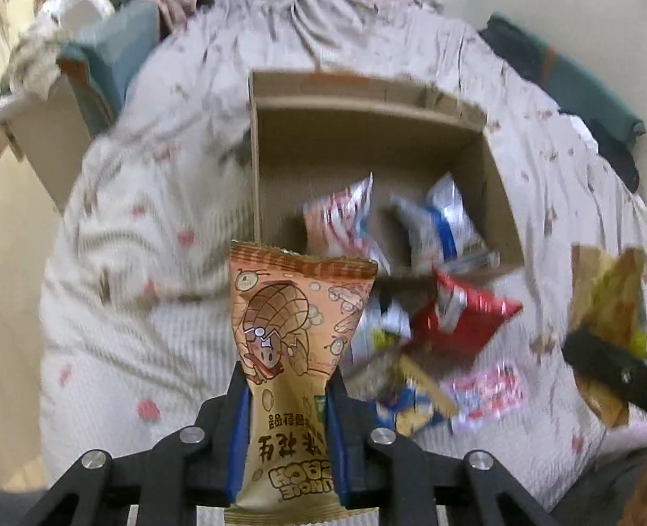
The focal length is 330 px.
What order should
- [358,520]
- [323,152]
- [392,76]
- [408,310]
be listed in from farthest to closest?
[392,76] > [323,152] > [408,310] > [358,520]

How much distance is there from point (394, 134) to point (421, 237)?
0.127 meters

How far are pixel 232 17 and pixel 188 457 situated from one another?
50.30 inches

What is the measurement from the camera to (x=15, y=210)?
0.972m

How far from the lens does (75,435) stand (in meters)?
0.197

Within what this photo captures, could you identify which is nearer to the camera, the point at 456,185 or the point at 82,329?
the point at 82,329

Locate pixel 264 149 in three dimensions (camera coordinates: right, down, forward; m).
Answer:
(-0.067, -0.137, 0.372)

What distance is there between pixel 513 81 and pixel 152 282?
1078mm

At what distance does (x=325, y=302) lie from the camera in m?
0.113

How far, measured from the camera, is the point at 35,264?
33.87 inches

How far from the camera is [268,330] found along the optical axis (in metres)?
0.110

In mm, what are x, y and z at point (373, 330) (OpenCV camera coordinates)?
(42, 54, 262)

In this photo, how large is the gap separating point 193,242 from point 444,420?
1.117 ft

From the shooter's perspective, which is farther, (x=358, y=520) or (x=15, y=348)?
(x=15, y=348)

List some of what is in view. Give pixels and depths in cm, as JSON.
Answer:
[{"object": "orange peanut packet", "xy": [295, 375], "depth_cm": 10.3}, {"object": "red-and-white bag", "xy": [340, 218], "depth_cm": 31.0}]

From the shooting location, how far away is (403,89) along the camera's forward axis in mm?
484

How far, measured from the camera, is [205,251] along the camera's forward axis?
35.9cm

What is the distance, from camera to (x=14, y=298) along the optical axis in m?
0.778
